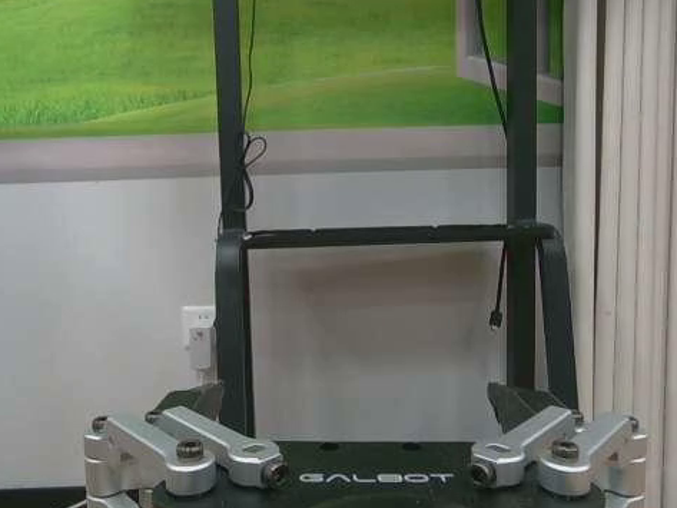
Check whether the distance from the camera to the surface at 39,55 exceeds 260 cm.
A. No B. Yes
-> A
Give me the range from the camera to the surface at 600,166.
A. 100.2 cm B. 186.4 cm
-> A
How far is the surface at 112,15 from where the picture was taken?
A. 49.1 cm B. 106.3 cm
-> B
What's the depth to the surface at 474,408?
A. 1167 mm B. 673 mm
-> A
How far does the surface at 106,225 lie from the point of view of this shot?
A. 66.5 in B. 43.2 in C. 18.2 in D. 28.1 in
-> B
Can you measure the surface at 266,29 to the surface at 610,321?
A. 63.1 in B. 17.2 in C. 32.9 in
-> C
